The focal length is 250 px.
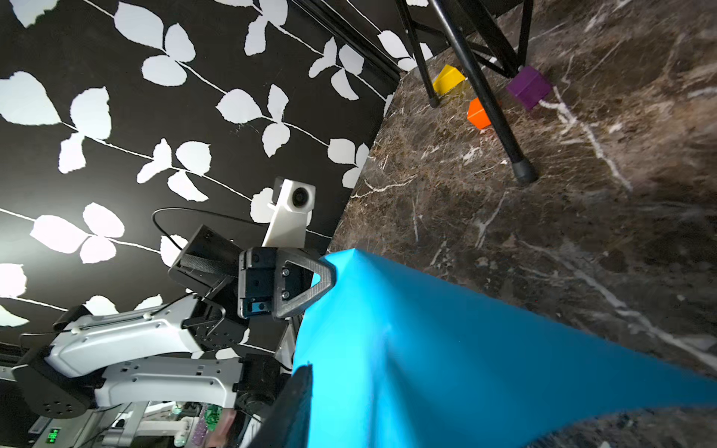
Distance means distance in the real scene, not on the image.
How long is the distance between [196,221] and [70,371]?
1.210 ft

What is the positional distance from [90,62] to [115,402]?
23.81 inches

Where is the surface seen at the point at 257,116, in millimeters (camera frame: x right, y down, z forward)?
(-247, -269, 642)

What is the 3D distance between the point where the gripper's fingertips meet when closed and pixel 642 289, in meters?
0.215

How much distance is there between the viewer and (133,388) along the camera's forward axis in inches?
14.54

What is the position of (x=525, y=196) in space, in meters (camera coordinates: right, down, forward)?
(0.185, -0.033, 0.271)

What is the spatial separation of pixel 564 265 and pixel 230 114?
27.46 inches

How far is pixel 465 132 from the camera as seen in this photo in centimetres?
38.9

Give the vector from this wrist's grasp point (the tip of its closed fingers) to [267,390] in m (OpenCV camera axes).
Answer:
(-0.154, 0.216, 0.350)

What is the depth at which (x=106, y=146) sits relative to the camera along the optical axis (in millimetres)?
546

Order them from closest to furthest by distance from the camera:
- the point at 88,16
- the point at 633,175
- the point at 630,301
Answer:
the point at 630,301, the point at 633,175, the point at 88,16

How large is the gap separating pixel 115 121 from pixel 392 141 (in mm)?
613

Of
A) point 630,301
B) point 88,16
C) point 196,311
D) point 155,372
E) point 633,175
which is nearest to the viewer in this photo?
point 630,301

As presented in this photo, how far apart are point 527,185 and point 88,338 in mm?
551

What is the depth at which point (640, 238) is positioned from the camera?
18.4cm

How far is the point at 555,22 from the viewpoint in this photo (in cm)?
31.5

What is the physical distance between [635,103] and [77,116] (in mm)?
879

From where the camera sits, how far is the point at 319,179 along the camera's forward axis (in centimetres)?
72.8

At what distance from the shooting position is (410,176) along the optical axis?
481 millimetres

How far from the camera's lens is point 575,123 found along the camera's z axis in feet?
0.825

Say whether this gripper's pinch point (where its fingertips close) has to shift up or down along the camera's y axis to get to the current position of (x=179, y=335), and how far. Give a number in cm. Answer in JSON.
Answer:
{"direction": "down", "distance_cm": 7.3}

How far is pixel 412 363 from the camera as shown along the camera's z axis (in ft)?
0.294

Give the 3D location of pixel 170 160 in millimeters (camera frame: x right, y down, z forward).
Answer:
(-433, -151, 593)

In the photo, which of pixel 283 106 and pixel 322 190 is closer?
pixel 283 106

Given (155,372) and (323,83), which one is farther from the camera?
(323,83)

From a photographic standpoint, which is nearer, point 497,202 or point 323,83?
point 497,202

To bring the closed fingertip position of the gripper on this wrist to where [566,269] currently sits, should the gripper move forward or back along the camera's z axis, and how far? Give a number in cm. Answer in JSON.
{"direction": "forward", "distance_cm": 12.1}
